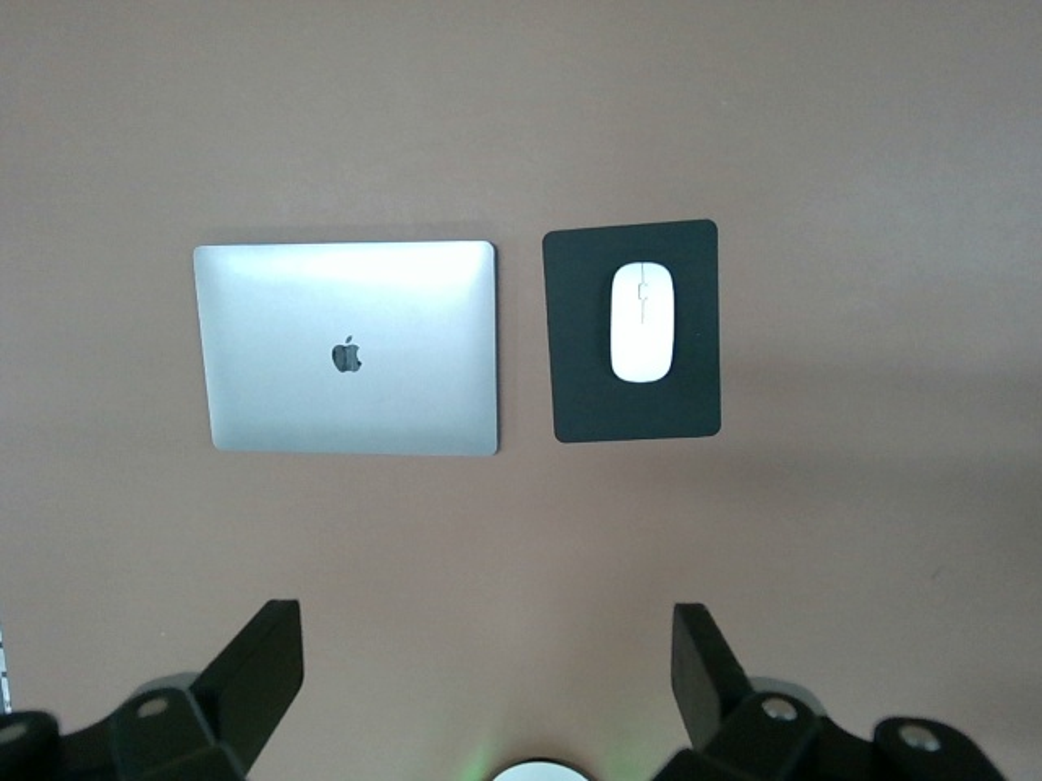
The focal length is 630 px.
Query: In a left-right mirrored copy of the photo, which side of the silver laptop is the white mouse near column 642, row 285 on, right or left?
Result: left
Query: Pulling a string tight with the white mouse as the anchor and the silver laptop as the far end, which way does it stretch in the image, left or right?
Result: left
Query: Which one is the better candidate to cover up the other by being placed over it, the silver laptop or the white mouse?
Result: the silver laptop
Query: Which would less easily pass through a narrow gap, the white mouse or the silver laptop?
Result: the silver laptop
